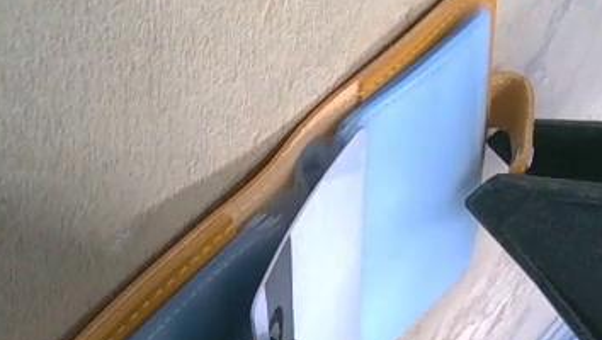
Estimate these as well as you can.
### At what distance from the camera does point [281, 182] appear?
About 149 mm

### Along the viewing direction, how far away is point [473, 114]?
About 190 mm

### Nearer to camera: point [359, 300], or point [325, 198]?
Point [325, 198]

